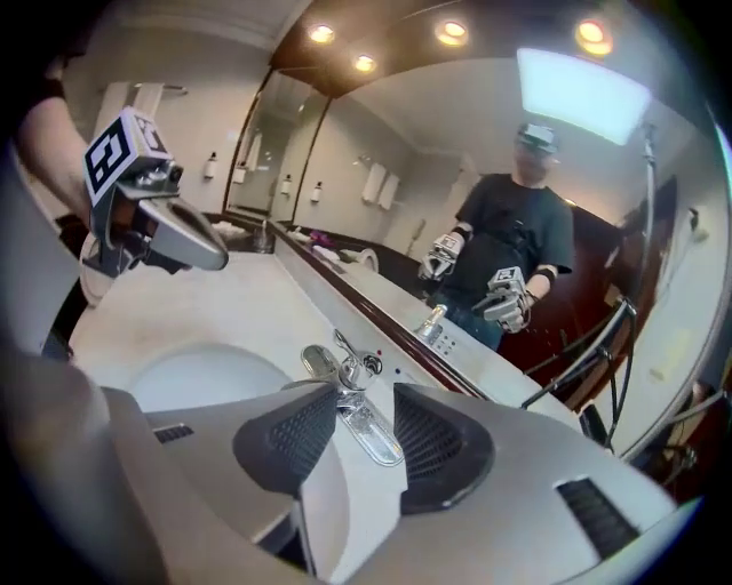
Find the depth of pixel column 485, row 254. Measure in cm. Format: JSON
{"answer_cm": 66.1}
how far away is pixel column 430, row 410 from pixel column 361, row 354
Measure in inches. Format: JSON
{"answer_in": 6.9}
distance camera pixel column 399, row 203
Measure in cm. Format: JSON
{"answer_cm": 180.9}
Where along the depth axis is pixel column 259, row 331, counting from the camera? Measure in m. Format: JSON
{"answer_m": 0.339}
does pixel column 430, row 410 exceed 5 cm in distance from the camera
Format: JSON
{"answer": true}
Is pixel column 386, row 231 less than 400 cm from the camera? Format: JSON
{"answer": true}
